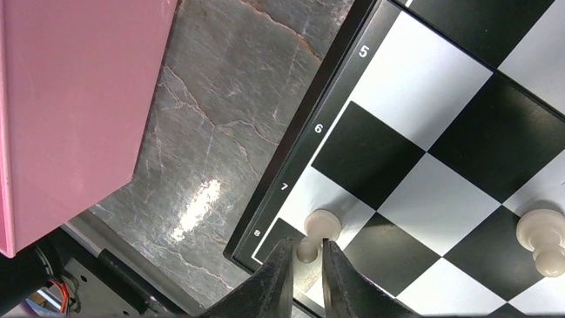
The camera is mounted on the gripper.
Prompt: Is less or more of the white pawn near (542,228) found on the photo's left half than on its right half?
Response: less

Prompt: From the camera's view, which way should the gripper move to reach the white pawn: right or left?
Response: right

